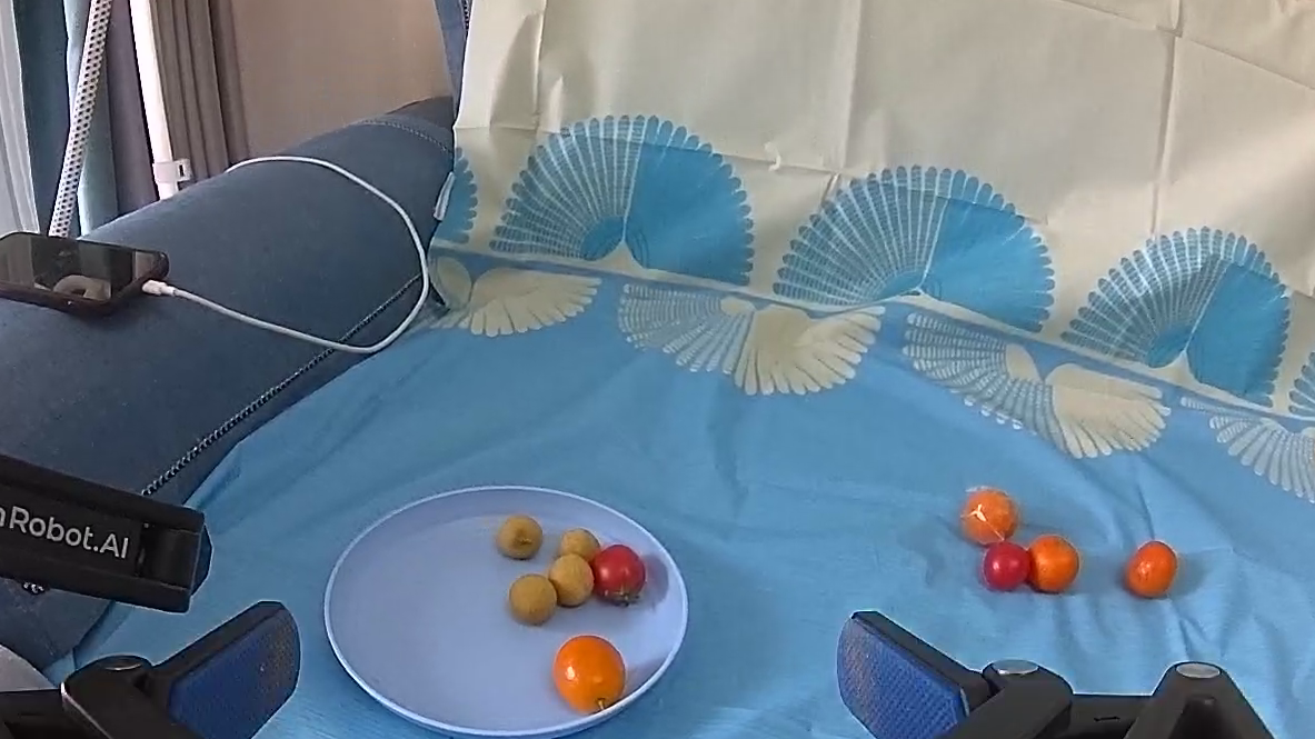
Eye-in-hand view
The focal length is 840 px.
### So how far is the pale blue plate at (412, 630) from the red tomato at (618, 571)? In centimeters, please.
Roughly 11.8 centimeters.

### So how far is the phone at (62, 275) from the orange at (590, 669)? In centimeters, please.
Roughly 41.0 centimeters.

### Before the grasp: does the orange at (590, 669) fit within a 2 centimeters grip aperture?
nope

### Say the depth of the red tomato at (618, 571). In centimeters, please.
Around 45.8 centimeters.

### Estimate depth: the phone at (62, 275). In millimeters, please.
The depth is 466 millimeters.

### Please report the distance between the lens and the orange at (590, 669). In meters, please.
The camera is 0.389 meters from the orange at (590, 669).

